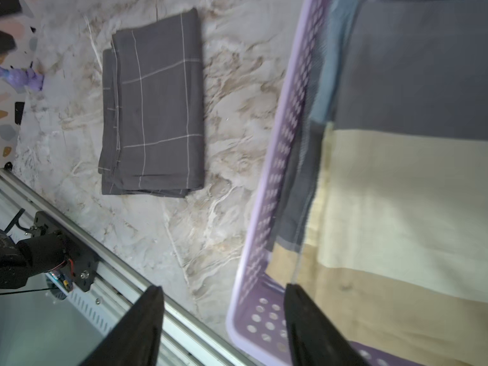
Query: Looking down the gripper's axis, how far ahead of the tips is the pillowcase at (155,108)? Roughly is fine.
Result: Looks like 27 centimetres.
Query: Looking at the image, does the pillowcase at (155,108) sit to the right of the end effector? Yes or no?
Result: no
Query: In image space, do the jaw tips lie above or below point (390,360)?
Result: The jaw tips appear above point (390,360) in the camera image.
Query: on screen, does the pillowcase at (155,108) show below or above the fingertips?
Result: In the image, the pillowcase at (155,108) is above the fingertips.
